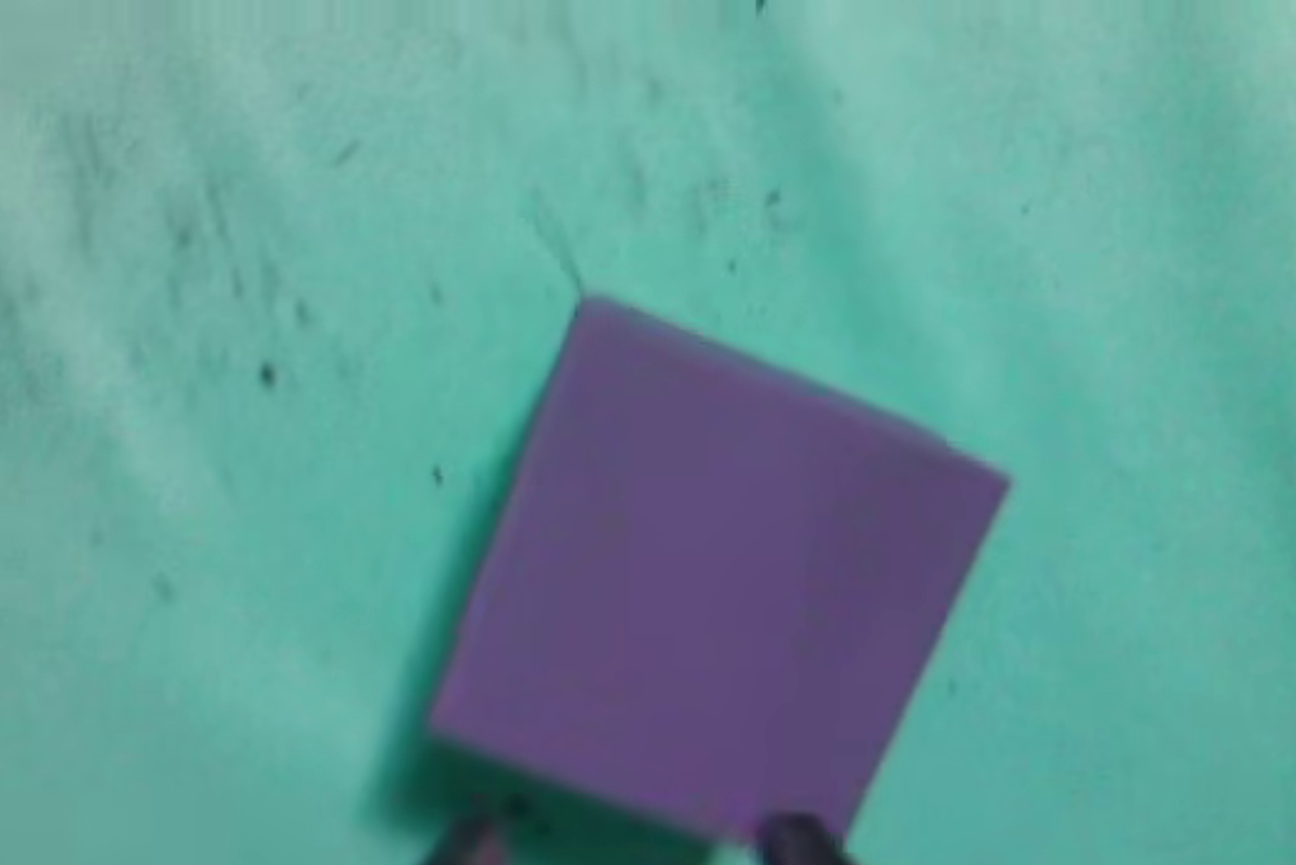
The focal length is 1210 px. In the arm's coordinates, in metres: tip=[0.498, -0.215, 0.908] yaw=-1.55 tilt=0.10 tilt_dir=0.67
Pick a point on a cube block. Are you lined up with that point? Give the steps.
Cube block: at (717, 610)
Going straight down, the gripper lands at: (634, 663)
Error right in the image ≈ 0.010 m
Error up in the image ≈ 0.007 m
Image right, in the arm's axes = (cos(yaw), sin(yaw)) = (cos(-1.55), sin(-1.55)) = (0.021, -1.000)
Image up, in the arm's axes = (-sin(yaw), cos(yaw)) = (1.000, 0.021)
Move = error right × image right + error up × image up = 0.010 × (0.021, -1.000) + 0.007 × (1.000, 0.021) = (0.007, -0.010) m
Goal = tip + move = (0.498, -0.215) + (0.007, -0.010) = (0.505, -0.225) m
Distance to move = √(0.007² + (-0.010)²) = 0.012 m
Lined up (within 0.02 m)? 0.012 < 0.02, so yes
